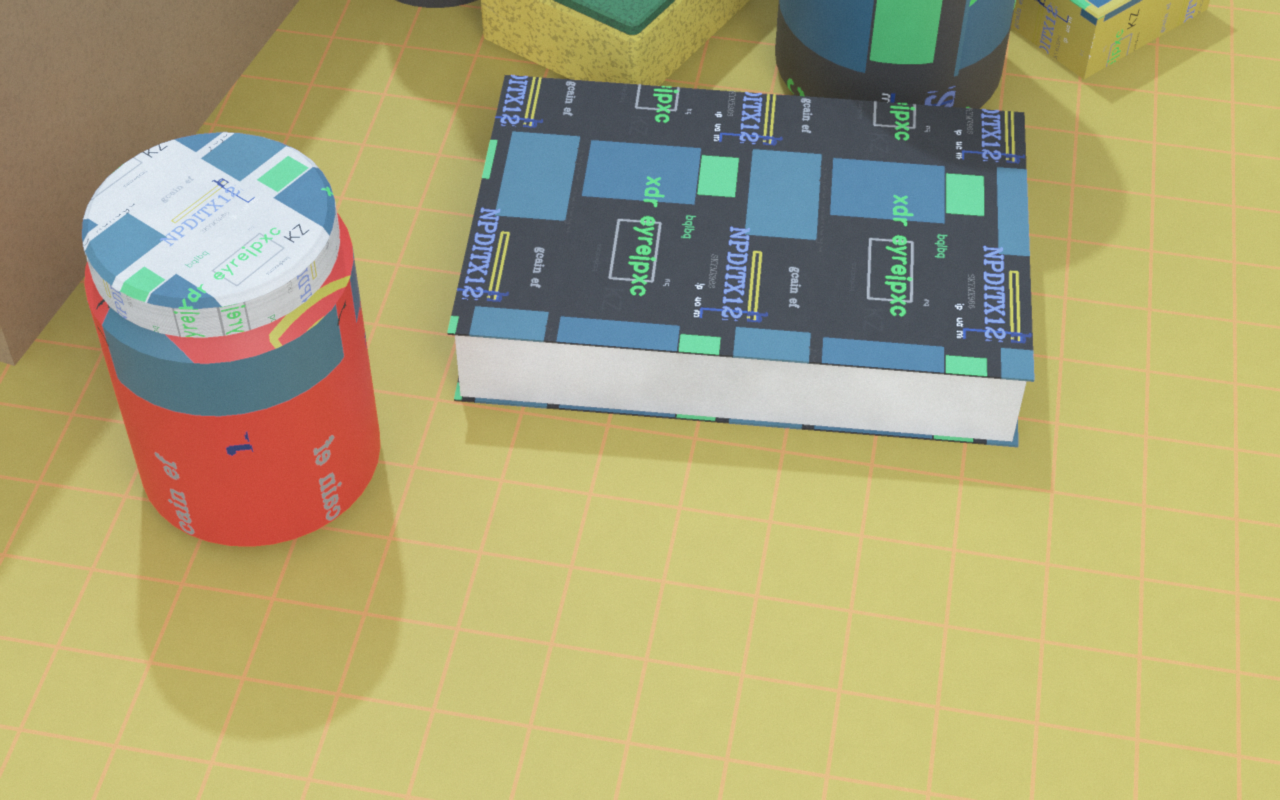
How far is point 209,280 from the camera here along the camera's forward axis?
52.0cm

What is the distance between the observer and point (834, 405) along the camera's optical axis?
0.622m

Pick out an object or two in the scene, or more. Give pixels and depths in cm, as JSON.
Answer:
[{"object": "jar", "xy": [233, 336], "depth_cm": 52.9}]

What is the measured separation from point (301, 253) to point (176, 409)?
0.193ft

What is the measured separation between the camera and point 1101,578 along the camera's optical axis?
1.946 feet

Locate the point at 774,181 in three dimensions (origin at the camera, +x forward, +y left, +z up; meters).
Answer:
(0.657, -0.045, 0.072)

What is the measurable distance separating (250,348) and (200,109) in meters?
0.215

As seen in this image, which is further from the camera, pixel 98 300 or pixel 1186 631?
pixel 1186 631

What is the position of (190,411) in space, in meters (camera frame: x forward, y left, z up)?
(0.544, 0.124, -0.003)

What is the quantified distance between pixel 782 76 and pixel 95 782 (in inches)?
13.94

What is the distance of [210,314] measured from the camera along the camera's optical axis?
519mm

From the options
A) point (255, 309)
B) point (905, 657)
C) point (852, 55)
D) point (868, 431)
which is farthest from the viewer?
point (852, 55)

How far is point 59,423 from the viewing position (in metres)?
0.629

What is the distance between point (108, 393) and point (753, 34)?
11.08 inches

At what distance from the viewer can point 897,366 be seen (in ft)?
1.981

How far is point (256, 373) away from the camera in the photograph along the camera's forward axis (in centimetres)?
53.5

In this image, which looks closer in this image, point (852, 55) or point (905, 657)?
point (905, 657)

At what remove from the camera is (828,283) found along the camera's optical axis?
2.055 feet
